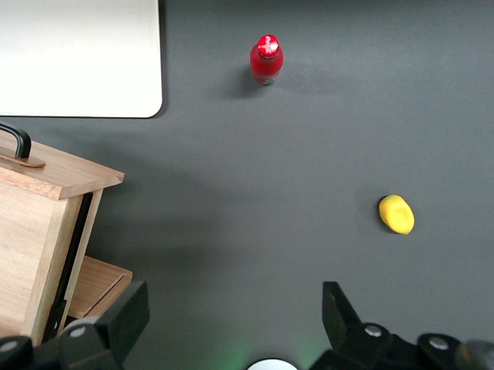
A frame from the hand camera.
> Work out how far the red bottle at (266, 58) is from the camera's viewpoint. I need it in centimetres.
Somewhere near 39.7 centimetres.
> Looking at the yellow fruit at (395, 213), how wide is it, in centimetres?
Something like 7.9 centimetres.
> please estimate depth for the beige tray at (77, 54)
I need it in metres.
I'd say 0.561 metres.
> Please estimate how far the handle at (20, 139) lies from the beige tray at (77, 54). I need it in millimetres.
Just about 311 millimetres.
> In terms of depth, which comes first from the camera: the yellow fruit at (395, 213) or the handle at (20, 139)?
The handle is closest.
